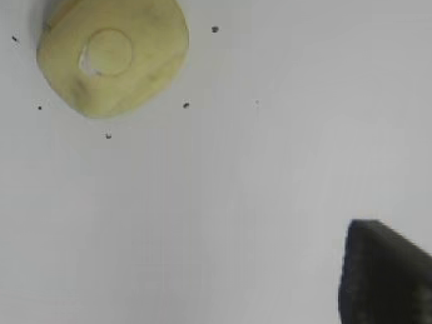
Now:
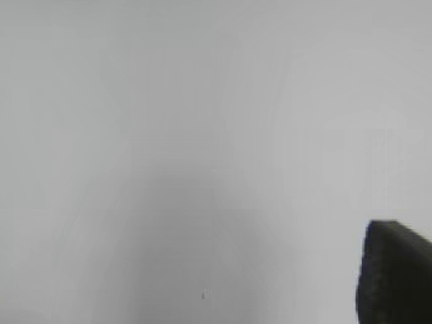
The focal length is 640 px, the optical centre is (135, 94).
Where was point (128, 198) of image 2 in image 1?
out of view
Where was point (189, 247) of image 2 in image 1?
out of view
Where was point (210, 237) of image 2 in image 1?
out of view
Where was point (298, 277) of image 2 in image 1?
out of view
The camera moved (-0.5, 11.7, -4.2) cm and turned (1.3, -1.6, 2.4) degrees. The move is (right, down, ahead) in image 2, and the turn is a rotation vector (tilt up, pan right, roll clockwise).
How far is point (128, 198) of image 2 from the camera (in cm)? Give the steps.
Same point in image 1: out of view, so can't triangulate
Depth by eye ≈ 34.6 cm
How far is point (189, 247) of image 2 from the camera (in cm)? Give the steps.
Same point in image 1: out of view, so can't triangulate
Depth by eye ≈ 34.8 cm
